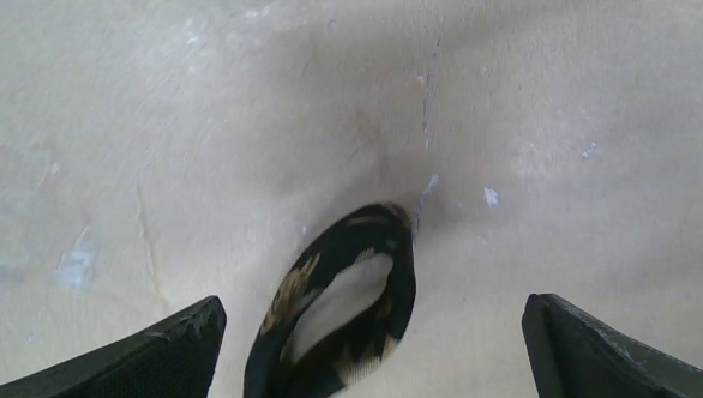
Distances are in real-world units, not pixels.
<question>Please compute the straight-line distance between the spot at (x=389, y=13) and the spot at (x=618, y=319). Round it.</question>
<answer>Between the spot at (x=389, y=13) and the spot at (x=618, y=319), the distance is 0.15 metres.</answer>
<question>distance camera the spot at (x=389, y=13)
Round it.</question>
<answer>The camera's distance to the spot at (x=389, y=13) comes out to 0.16 metres.</answer>
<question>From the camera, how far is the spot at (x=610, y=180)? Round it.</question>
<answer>As far as I can tell, the spot at (x=610, y=180) is 0.17 metres from the camera.</answer>
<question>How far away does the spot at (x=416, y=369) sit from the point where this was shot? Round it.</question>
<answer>Along the camera's viewing axis, the spot at (x=416, y=369) is 0.21 metres out.</answer>
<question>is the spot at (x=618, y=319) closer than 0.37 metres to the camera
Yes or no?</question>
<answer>Yes</answer>
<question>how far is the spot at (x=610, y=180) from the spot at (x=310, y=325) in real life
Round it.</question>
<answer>The spot at (x=610, y=180) lies at a distance from the spot at (x=310, y=325) of about 0.12 metres.</answer>
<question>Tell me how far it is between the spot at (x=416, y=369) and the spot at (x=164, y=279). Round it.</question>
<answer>The distance from the spot at (x=416, y=369) to the spot at (x=164, y=279) is 0.11 metres.</answer>
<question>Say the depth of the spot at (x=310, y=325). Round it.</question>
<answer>From the viewpoint of this photo, the spot at (x=310, y=325) is 0.19 metres away.</answer>
